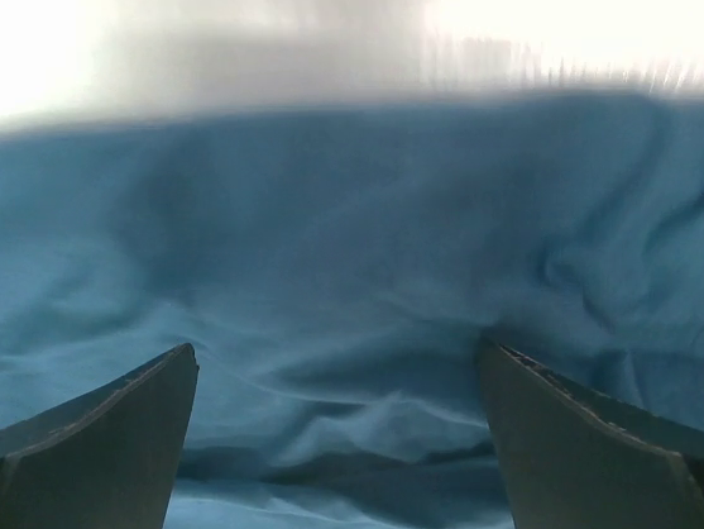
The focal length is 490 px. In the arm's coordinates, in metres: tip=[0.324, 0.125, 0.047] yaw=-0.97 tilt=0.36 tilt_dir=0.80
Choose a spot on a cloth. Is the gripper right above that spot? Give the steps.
Cloth: pixel (334, 252)
Going straight down, the gripper lands at: (341, 301)
Offset right in the image ≈ -0.003 m
Offset up in the image ≈ 0.018 m
Image right, in the arm's axes = (cos(yaw), sin(yaw)) = (cos(-0.97), sin(-0.97)) = (0.565, -0.825)
Image up, in the arm's axes = (-sin(yaw), cos(yaw)) = (0.825, 0.565)
Move = offset right · image right + offset up · image up = -0.003 · (0.565, -0.825) + 0.018 · (0.825, 0.565) = (0.013, 0.013) m
Target = tip + move = (0.324, 0.125) + (0.013, 0.013) = (0.337, 0.138) m
Distance to move = √(0.013² + 0.013²) = 0.018 m
Lined up (within 0.02 m)? 0.018 < 0.02, so yes
